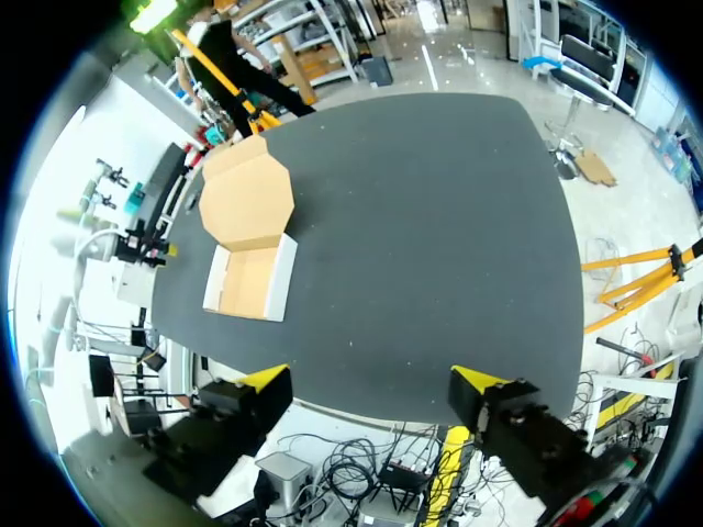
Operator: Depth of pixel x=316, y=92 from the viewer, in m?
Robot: It's roughly 2.005 metres from the lens.
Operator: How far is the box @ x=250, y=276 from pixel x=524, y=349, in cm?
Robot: Roughly 48.1 centimetres.
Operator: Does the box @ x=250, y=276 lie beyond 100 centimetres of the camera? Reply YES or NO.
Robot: NO
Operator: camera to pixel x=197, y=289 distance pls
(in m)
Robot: Maybe 0.476 metres.
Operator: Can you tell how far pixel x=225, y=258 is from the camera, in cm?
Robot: 43.9 centimetres from the camera.
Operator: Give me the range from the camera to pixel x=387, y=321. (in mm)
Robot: I'd estimate 314 millimetres.
